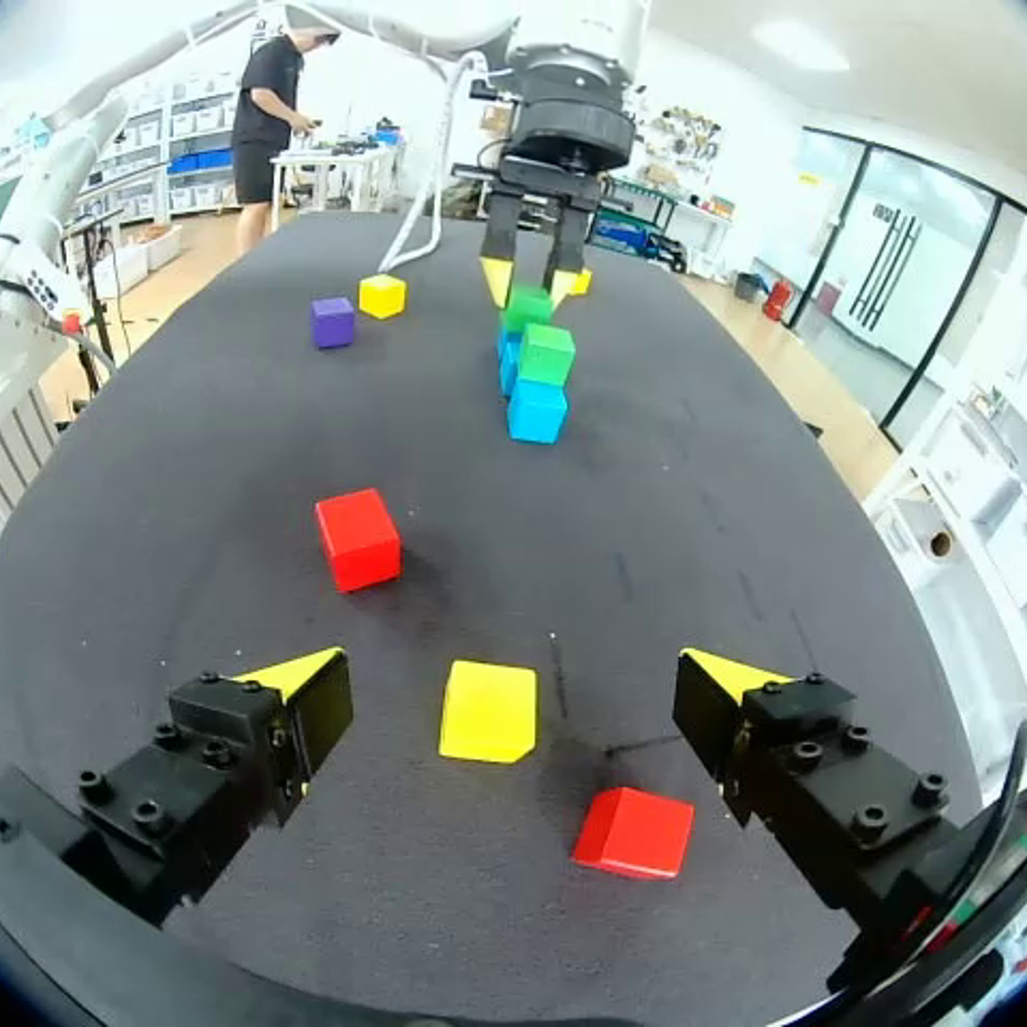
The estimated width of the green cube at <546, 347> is 3.3 cm.
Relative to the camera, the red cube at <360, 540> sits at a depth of 17.5 cm.
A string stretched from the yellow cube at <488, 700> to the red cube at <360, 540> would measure 8.2 cm.
